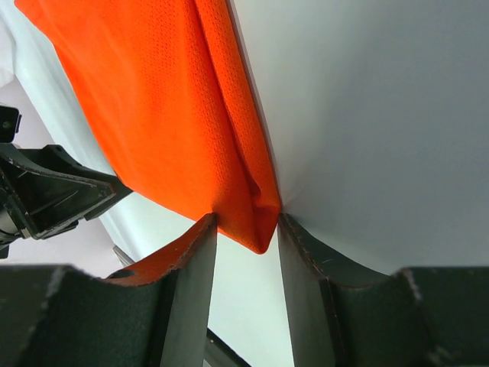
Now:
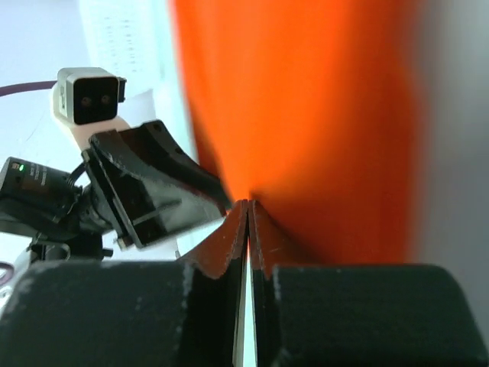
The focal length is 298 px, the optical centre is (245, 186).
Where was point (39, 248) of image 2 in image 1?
out of view
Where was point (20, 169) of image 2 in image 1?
out of view
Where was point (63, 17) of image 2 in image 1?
out of view
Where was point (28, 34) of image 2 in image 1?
out of view
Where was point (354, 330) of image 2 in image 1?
on the gripper
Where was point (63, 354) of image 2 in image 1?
on the gripper
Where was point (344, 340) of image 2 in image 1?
on the gripper
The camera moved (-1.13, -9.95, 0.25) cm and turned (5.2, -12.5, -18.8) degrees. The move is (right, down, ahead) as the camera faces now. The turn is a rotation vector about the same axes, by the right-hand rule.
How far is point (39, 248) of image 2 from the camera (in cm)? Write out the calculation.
Same point in image 1: out of view, so can't triangulate
Depth by eye ≈ 30.1 cm
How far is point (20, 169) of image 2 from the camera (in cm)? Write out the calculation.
Same point in image 1: out of view, so can't triangulate
Depth by eye ≈ 26.1 cm
